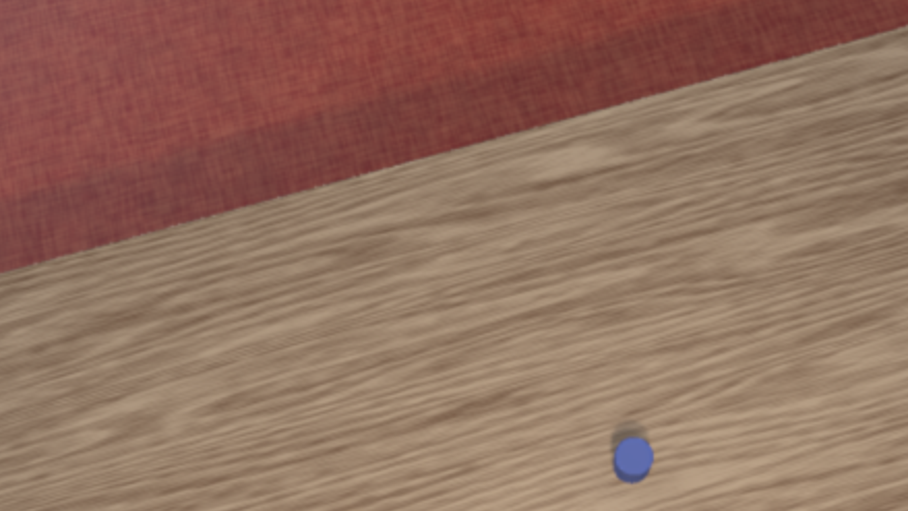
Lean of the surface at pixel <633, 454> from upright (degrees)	90
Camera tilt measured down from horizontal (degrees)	67
